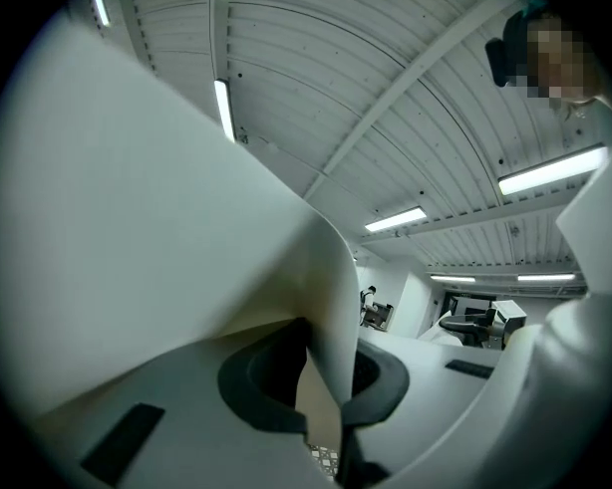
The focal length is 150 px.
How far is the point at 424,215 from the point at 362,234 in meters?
2.409

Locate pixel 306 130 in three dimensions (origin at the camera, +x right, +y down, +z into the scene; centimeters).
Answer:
(0.3, -164.6, 187.3)

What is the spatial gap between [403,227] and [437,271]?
2007 millimetres

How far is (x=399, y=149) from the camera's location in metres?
1.494

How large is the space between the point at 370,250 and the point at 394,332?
2447mm

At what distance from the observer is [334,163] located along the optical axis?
2.039 m

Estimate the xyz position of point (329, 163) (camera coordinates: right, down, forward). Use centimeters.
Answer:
(34.8, -120.9, 207.6)

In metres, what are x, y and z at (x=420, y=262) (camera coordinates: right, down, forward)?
(3.316, 0.528, 3.749)

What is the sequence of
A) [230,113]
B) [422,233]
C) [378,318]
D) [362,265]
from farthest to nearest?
[362,265]
[378,318]
[422,233]
[230,113]

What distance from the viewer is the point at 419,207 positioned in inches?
66.52

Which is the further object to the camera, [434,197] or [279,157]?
[279,157]

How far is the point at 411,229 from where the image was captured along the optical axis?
2.655 m

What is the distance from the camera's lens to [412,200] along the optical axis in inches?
83.08

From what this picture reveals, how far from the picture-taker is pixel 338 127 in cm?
162.6

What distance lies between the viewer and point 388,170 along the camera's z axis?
186.8 centimetres

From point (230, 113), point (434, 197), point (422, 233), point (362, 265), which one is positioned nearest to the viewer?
point (230, 113)

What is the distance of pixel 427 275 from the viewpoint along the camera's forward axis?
379.6 cm

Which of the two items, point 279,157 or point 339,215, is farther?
point 339,215

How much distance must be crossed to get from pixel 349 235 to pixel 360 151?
2695 millimetres

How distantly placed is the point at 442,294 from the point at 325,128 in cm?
584.0

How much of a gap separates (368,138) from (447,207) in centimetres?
161.1

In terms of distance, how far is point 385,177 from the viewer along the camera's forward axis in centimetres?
201.0

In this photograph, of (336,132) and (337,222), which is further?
(337,222)
